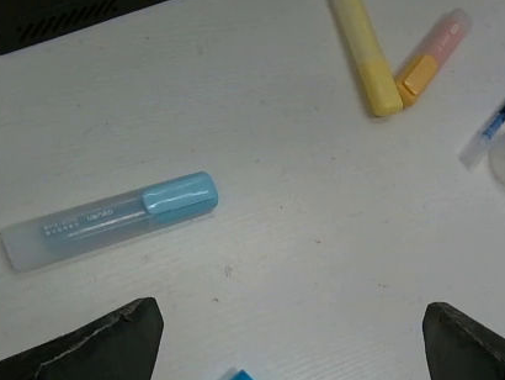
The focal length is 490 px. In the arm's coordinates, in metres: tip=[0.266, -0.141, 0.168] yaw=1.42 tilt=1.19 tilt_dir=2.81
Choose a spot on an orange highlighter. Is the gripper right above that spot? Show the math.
Orange highlighter: pixel (452, 27)
Spot straight below the gripper: (194, 349)
Error right in the image ≈ 0.193 m
Error up in the image ≈ 0.271 m
Image right, in the arm's axes = (cos(yaw), sin(yaw)) = (cos(1.42), sin(1.42)) = (0.150, 0.989)
Image up, in the arm's axes = (-sin(yaw), cos(yaw)) = (-0.989, 0.150)
Move = error right * image right + error up * image up = 0.193 * (0.150, 0.989) + 0.271 * (-0.989, 0.150) = (-0.239, 0.232) m
Goal = tip + move = (0.266, -0.141) + (-0.239, 0.232) = (0.027, 0.091) m
Distance to move = sqrt((-0.239)^2 + 0.232^2) = 0.333 m
Lined up (within 0.02 m)? 0.333 >= 0.02, so no
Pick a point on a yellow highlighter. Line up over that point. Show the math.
Yellow highlighter: pixel (375, 73)
Spot straight below the gripper: (194, 349)
Error right in the image ≈ 0.115 m
Error up in the image ≈ 0.204 m
Image right, in the arm's axes = (cos(yaw), sin(yaw)) = (cos(1.42), sin(1.42)) = (0.150, 0.989)
Image up, in the arm's axes = (-sin(yaw), cos(yaw)) = (-0.989, 0.150)
Move = error right * image right + error up * image up = 0.115 * (0.150, 0.989) + 0.204 * (-0.989, 0.150) = (-0.185, 0.144) m
Goal = tip + move = (0.266, -0.141) + (-0.185, 0.144) = (0.081, 0.003) m
Distance to move = sqrt((-0.185)^2 + 0.144^2) = 0.234 m
Lined up already (within 0.02 m)? 0.234 >= 0.02, so no
